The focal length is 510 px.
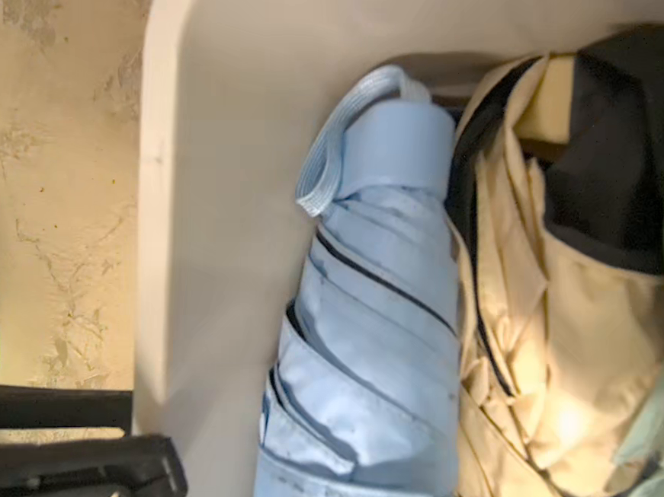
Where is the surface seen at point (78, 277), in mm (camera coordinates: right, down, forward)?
(-191, 21, 375)

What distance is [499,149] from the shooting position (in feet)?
0.482

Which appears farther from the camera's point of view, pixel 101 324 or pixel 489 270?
pixel 101 324

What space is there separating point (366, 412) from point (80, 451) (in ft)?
0.238

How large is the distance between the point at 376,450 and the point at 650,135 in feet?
0.323

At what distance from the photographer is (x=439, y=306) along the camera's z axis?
0.145 meters

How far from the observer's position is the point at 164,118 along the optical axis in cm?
13.2

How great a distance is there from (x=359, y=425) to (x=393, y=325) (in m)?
0.027

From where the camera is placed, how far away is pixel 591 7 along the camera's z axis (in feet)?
0.443

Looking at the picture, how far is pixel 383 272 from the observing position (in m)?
0.146

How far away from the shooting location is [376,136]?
0.502ft

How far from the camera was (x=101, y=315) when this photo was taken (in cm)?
36.3

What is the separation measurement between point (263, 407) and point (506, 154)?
0.102 m

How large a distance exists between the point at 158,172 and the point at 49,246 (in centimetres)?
31.3

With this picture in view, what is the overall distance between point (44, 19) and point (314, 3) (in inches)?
13.39

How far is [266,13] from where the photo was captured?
14.3cm

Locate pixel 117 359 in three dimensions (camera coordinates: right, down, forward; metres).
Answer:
(-0.154, 0.075, 0.356)

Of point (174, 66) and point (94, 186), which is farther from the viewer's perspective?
point (94, 186)

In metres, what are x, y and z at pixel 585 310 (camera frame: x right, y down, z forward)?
(0.062, 0.015, 0.130)

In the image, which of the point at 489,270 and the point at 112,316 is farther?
the point at 112,316

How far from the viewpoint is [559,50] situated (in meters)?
0.153
